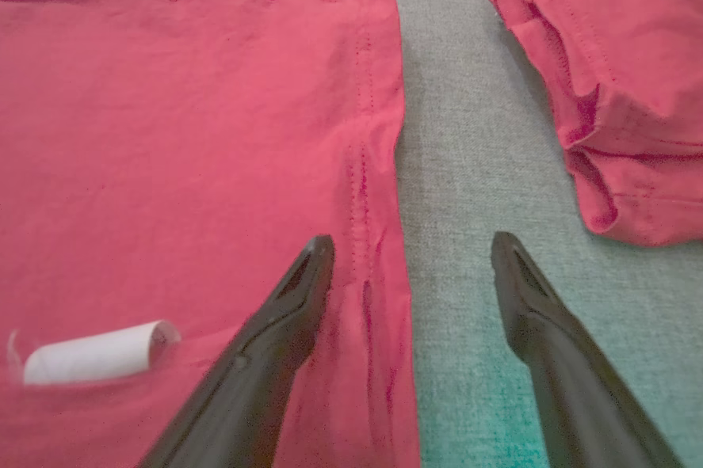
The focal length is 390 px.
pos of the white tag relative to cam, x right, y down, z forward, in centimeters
(-6.9, 3.2, 8.4)
